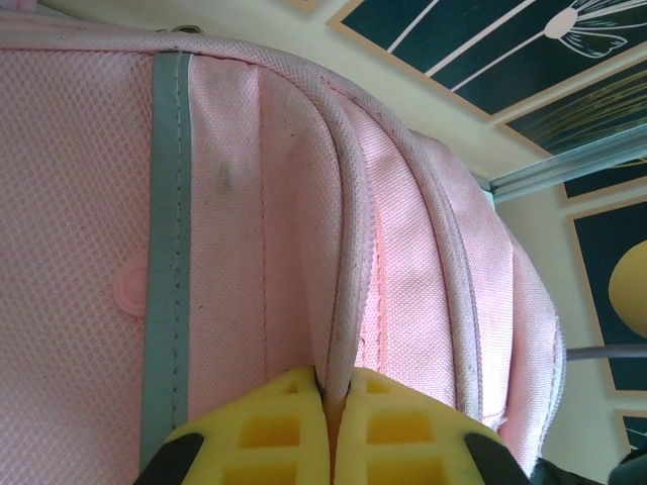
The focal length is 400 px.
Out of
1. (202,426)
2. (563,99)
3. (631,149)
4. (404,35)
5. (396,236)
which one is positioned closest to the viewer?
(202,426)

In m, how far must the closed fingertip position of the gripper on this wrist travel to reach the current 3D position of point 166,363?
0.04

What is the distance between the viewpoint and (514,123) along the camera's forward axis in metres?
0.61

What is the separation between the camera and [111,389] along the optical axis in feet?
0.31

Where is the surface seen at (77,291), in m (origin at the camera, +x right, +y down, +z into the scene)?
(-0.059, 0.011, 0.096)

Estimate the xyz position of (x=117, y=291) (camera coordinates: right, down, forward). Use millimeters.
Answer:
(-50, 11, 97)

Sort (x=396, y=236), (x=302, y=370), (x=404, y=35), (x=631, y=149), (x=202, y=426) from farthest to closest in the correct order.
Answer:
(x=631, y=149) > (x=404, y=35) > (x=396, y=236) > (x=302, y=370) > (x=202, y=426)

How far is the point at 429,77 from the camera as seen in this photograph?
1.582 ft

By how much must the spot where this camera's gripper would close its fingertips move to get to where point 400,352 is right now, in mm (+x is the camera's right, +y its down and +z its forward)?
(20, -5, 14)

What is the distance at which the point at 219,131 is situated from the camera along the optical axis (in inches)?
4.13

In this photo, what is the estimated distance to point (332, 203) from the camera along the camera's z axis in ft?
0.30

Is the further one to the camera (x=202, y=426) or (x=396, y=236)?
(x=396, y=236)

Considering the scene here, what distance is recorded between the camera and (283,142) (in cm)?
10.3

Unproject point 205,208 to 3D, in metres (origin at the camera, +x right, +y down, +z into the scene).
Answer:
(-0.030, -0.009, 0.103)

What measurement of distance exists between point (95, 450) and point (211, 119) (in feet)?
0.28

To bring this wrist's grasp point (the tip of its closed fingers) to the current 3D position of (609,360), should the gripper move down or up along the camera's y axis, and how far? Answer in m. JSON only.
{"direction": "down", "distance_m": 0.167}

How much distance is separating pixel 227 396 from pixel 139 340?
26mm

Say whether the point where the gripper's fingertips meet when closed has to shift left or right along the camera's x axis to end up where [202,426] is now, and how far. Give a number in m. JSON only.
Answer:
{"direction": "left", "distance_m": 0.021}

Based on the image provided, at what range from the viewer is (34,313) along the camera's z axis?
9.3cm

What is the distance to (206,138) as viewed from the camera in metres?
0.10

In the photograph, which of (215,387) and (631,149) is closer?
(215,387)

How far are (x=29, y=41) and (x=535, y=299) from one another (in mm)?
167

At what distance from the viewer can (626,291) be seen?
2.241 feet

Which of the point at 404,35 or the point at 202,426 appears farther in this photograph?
the point at 404,35

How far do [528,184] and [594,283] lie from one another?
224 millimetres
